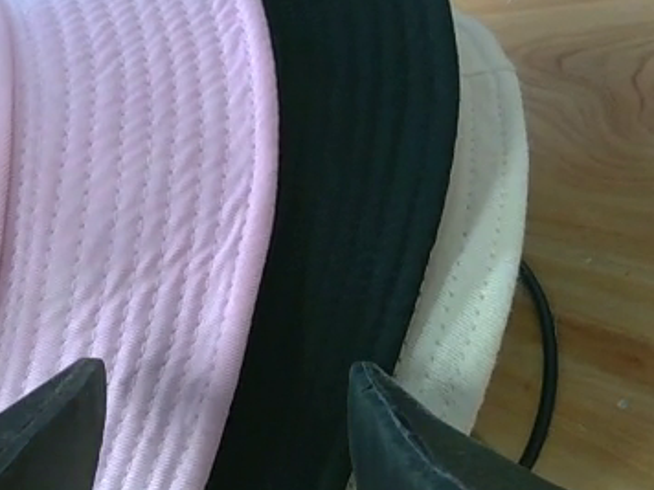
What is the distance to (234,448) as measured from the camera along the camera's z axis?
0.16 meters

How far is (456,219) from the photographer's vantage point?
0.556ft

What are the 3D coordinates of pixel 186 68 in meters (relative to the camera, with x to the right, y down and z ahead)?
(-0.032, -0.040, 0.161)

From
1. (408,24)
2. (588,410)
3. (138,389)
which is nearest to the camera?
(138,389)

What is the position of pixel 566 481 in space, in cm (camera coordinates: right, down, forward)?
(8.3, 8.3, 25.4)

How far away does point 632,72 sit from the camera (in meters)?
0.29

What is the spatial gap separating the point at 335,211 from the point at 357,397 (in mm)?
46

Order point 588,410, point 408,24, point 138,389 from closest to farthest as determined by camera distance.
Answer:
point 138,389
point 408,24
point 588,410

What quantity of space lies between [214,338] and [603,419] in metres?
0.16

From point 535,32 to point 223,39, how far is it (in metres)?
0.22

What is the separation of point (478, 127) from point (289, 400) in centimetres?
8.0

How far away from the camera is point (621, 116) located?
0.29m

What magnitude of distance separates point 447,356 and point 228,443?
0.05 metres

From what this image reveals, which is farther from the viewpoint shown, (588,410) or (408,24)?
(588,410)

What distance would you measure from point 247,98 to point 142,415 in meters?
0.07

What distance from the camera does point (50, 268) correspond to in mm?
150

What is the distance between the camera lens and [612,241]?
10.71 inches

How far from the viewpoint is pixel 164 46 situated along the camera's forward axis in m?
0.16

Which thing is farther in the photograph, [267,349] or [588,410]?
[588,410]

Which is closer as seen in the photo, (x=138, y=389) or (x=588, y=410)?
(x=138, y=389)

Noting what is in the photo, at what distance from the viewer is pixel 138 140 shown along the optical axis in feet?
0.51

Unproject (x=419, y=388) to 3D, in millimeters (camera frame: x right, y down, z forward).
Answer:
(21, 32, 163)

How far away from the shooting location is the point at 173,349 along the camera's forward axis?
149mm
